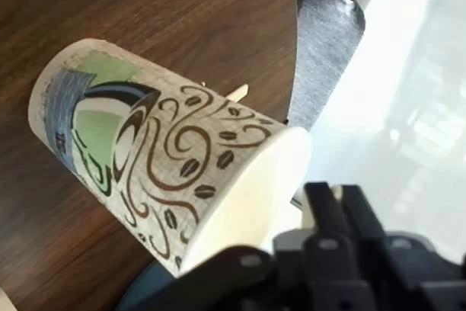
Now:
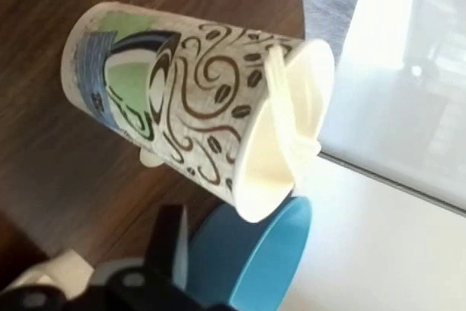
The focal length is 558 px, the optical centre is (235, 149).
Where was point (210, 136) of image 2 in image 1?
[168, 209]
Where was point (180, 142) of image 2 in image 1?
[136, 207]
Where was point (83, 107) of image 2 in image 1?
[45, 141]
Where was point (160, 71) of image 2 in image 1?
[130, 128]
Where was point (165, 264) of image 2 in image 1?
on the gripper
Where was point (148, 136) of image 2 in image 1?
[105, 191]
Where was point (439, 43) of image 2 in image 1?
[422, 109]
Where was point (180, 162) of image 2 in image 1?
[132, 225]
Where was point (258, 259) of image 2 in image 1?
hidden
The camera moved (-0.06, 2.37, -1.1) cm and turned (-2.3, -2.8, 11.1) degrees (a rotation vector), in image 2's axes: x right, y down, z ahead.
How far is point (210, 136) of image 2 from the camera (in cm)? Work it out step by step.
Same point in image 1: (168, 209)
Lens distortion: small
With the camera's turn undone = (168, 209) rotated by (2.3, 2.8, -11.1) degrees = (206, 195)
Parallax in y = 195 - 136 = 59 px
Pixels from centre = 195 - 149 = 46 px
Depth = (focal length × move down - pixels from centre × move ahead) / parallax = (558 × 2.37 - 46 × (-1.1)) / 59 = (1322.46 - (-50.6)) / 59 = 1373.06 / 59 = 23.3 cm
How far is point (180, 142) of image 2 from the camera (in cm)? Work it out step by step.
Same point in image 1: (136, 207)
Lens distortion: small
With the camera's turn undone = (136, 207) rotated by (2.3, 2.8, -11.1) degrees = (175, 199)
Parallax in y = 199 - 142 = 57 px
Pixels from centre = 199 - 149 = 50 px
Depth = (focal length × move down - pixels from centre × move ahead) / parallax = (558 × 2.37 - 50 × (-1.1)) / 57 = (1322.46 - (-55)) / 57 = 1377.46 / 57 = 24.2 cm
